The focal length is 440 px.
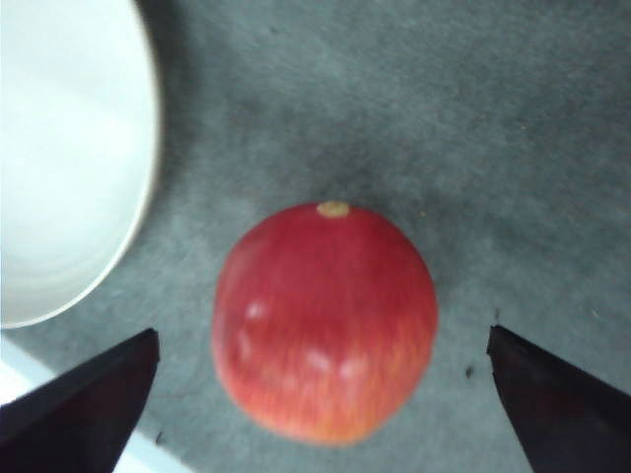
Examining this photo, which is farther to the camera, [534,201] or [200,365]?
[200,365]

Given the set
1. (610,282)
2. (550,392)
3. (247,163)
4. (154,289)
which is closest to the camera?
(550,392)

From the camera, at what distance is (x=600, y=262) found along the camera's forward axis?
0.565ft

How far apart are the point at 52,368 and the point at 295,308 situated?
0.193 m

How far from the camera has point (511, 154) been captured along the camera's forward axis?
174 millimetres

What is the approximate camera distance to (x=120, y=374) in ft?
0.313

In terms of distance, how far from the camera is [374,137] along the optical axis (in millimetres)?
186

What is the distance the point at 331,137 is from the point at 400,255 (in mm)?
72

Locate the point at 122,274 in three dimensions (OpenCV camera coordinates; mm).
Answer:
(-102, 20, 226)

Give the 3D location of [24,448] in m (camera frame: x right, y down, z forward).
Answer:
(-0.049, 0.035, 0.072)

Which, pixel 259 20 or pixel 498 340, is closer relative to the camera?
pixel 498 340

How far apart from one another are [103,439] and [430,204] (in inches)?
5.52

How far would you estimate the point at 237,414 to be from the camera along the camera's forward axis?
0.223 meters

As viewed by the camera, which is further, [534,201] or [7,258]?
[7,258]

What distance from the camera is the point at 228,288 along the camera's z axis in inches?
5.72

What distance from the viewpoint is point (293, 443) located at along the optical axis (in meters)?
0.218

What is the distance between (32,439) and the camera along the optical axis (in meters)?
0.074

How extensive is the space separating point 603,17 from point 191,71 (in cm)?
16.4

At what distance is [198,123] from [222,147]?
0.051 feet

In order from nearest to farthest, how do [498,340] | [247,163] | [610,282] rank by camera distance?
[498,340] → [610,282] → [247,163]

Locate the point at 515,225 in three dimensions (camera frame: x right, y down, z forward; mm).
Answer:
(76, -4, 178)

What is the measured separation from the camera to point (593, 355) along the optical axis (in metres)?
0.178
